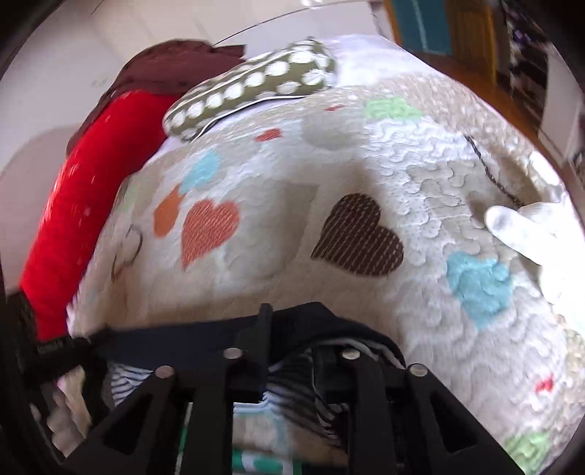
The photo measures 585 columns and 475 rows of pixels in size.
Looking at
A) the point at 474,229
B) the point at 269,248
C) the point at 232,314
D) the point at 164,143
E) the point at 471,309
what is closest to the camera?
the point at 471,309

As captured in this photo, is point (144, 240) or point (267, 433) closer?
point (267, 433)

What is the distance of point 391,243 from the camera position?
0.160m

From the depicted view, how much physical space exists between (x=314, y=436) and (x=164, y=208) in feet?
1.205

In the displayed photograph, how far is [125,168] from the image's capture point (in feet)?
1.568

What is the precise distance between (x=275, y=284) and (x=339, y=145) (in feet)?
0.573

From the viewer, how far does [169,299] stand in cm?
22.4

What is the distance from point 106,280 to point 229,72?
529 mm

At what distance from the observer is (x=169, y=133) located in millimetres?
438

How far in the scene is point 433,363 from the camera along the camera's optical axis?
0.355 ft

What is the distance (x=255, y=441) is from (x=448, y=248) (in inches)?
7.97

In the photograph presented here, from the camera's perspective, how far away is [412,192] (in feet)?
0.560

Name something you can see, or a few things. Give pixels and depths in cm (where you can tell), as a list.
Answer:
- pants [190,340]
- quilt [366,145]: 22.1 cm
- red bolster [88,204]

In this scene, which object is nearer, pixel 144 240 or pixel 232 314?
pixel 232 314

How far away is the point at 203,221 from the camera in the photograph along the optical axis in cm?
25.8

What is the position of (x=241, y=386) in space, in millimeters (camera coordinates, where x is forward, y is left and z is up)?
(65, 16, -46)

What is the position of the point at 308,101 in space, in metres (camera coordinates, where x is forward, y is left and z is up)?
(0.331, -0.035, 0.266)

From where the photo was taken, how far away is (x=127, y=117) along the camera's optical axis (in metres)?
0.441
